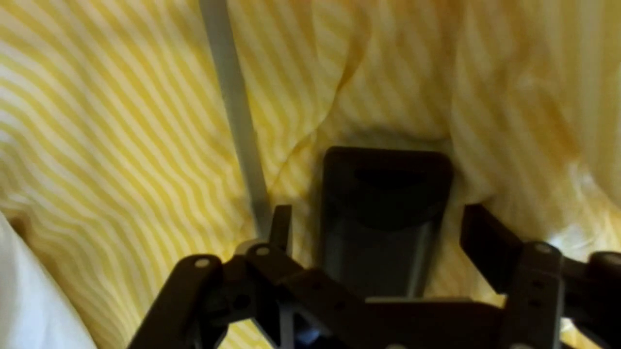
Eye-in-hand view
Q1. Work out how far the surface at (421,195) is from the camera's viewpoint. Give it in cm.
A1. 15.2 cm

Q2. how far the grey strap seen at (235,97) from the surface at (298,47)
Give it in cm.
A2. 3.3 cm

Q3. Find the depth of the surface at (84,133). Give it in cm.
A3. 15.1 cm

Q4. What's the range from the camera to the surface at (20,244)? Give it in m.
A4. 0.148 m

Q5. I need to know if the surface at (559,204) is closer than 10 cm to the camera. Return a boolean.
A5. false

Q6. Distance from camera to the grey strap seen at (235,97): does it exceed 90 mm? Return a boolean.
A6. true

